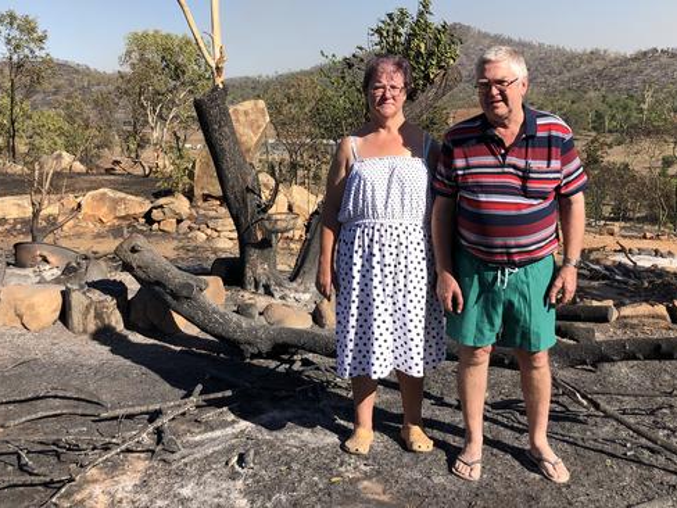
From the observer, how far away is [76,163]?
17.0 metres

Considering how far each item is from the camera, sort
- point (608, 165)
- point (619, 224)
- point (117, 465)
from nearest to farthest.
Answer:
point (117, 465) → point (619, 224) → point (608, 165)

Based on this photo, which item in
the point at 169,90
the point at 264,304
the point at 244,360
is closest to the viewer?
the point at 244,360

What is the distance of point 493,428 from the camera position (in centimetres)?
324

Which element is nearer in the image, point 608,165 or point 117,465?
point 117,465

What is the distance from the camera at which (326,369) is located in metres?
3.94

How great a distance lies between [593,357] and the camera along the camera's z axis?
3805 mm

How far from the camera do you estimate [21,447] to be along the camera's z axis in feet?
9.94

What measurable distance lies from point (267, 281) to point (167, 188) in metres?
5.59

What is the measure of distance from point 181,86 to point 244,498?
19.4 meters

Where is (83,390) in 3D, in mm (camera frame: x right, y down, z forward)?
(-1346, 723, 3662)

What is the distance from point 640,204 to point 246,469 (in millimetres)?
13574

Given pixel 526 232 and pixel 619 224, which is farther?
pixel 619 224

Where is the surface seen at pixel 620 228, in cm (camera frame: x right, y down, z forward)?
(490, -45, 1251)

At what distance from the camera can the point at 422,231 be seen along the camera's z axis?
2698 millimetres

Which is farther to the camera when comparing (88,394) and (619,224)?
(619,224)

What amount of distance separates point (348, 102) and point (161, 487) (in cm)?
658

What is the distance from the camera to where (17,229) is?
9.53 metres

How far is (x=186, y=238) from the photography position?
31.0ft

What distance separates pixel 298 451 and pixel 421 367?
2.24ft

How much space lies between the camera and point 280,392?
3618 mm

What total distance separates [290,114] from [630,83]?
3914 cm

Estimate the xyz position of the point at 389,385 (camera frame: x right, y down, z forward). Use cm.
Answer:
(27, 71, 384)
